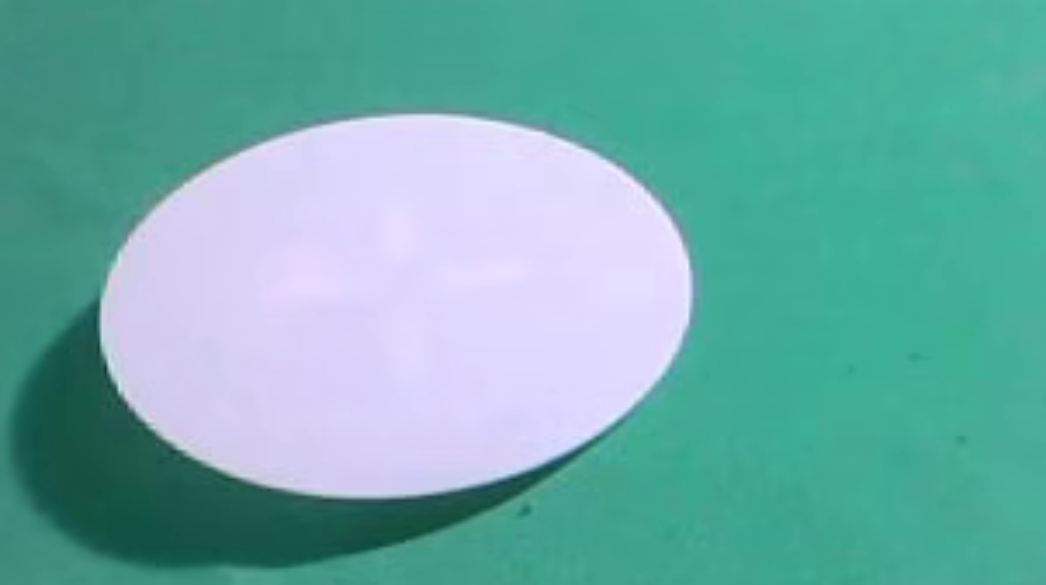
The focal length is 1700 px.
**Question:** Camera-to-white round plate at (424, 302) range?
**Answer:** 34.7 cm

